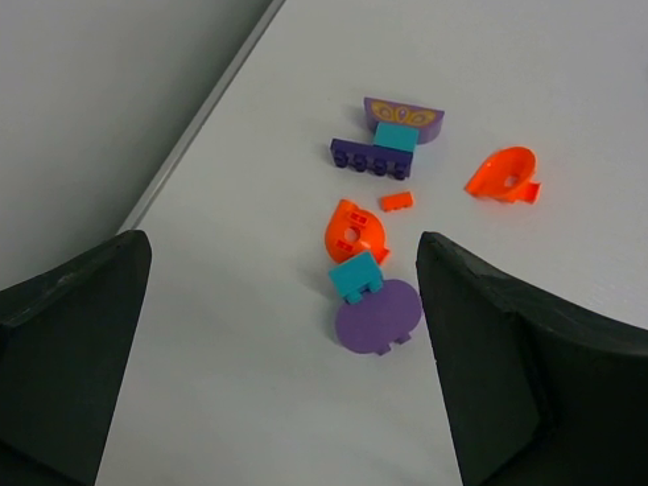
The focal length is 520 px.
### Which way must you shift to be aligned with the small orange brick: left or right? Tell me briefly.
Right, that's it.

### Robot, how far forward along the gripper's axis is the small orange brick from your fingertips in inches? Tell me briefly.
Around 6.5 inches forward.

